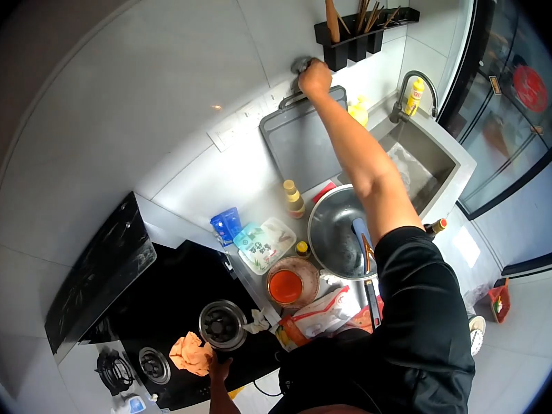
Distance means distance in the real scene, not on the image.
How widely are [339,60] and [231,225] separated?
0.681m

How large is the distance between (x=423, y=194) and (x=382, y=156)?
2.866ft

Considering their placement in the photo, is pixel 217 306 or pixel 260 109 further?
pixel 217 306

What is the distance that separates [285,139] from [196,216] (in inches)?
15.84

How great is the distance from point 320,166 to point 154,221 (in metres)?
0.606

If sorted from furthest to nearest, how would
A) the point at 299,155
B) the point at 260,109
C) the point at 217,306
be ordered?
the point at 217,306, the point at 299,155, the point at 260,109

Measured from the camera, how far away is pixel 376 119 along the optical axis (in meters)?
0.894

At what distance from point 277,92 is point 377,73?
22.30 inches

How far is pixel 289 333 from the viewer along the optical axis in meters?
0.646

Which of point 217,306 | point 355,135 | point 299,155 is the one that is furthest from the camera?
point 217,306

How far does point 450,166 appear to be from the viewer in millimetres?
785

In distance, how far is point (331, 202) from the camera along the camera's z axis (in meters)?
0.793

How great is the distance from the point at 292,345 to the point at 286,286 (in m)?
0.234

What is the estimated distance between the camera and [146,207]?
0.471 meters

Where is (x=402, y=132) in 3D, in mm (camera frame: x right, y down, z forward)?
(691, -406, 954)

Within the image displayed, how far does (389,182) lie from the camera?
29.2cm

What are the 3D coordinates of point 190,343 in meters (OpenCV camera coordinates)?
(-0.360, 0.587, 0.714)

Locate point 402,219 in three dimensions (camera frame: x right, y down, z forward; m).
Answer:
(0.172, 0.015, 0.250)

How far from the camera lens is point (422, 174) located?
94.1cm

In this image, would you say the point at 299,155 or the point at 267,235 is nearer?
the point at 299,155

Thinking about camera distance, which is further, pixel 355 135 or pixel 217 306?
pixel 217 306

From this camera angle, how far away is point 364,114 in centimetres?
69.7

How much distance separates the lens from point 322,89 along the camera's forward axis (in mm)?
420
